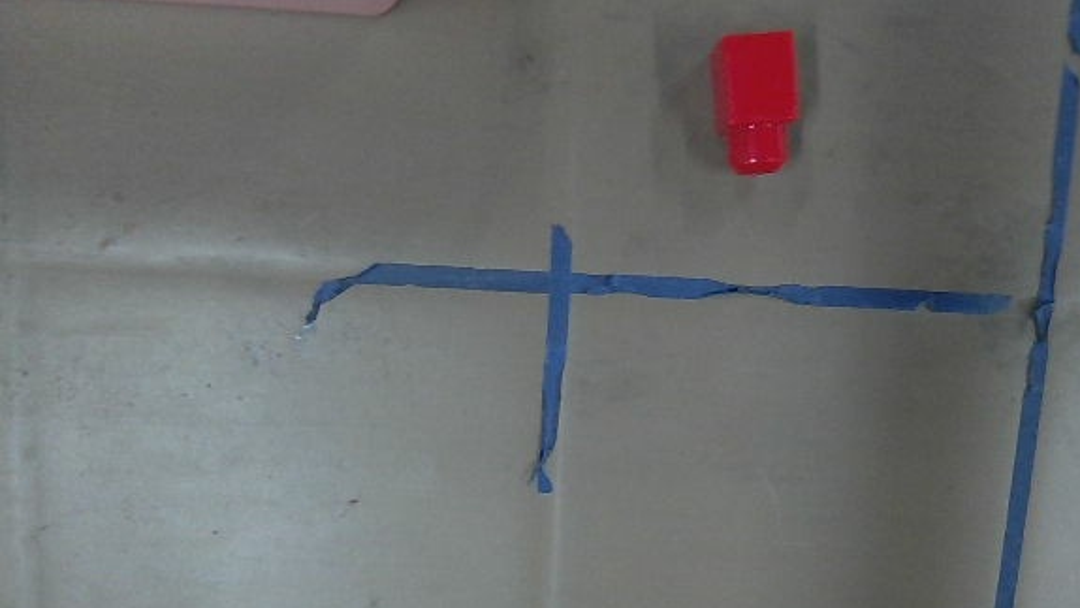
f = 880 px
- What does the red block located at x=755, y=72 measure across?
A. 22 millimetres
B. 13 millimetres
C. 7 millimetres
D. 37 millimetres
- D. 37 millimetres
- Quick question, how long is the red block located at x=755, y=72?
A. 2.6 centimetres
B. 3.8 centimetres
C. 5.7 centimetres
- C. 5.7 centimetres
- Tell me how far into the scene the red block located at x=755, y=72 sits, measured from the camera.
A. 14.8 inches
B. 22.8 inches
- A. 14.8 inches
